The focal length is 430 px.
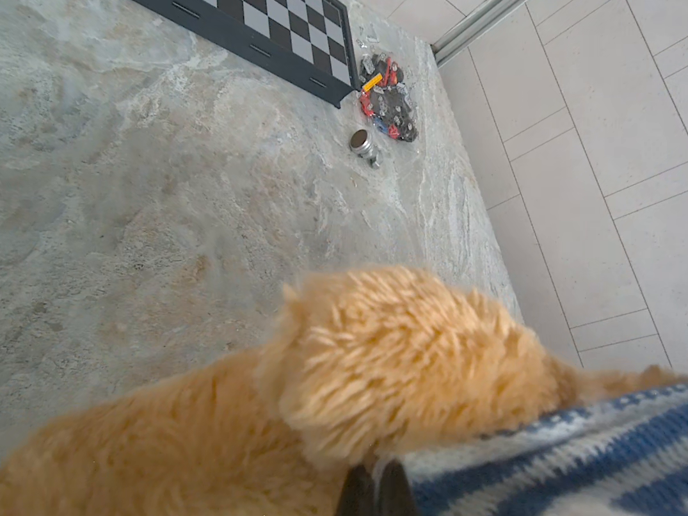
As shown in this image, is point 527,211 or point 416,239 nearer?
point 416,239

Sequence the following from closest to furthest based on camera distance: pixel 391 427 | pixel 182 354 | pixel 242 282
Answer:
pixel 391 427 < pixel 182 354 < pixel 242 282

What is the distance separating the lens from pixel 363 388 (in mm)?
92

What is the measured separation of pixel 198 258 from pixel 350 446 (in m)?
0.274

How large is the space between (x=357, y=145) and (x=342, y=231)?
0.111m

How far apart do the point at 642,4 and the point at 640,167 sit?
0.772 ft

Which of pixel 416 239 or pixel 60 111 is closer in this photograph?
pixel 60 111

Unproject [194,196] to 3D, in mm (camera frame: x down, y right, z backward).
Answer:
(-46, -118, -351)

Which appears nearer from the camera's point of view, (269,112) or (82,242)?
(82,242)

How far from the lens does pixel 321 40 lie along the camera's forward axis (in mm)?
481

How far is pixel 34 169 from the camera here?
0.281 meters

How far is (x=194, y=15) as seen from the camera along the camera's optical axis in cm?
38.6

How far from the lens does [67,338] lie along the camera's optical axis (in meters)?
0.266

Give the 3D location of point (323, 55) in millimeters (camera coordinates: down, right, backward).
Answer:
(-212, -22, -474)

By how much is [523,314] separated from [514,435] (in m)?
0.741

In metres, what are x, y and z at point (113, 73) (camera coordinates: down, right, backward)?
(-0.134, -0.176, -0.338)

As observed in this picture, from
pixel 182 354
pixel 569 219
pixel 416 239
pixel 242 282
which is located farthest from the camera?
pixel 569 219

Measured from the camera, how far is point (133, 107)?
34.0 centimetres

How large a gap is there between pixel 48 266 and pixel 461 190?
0.571 m

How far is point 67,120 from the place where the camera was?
0.999ft

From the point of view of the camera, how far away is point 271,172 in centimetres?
41.6

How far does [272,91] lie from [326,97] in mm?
76

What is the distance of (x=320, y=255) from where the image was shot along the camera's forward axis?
1.399 feet
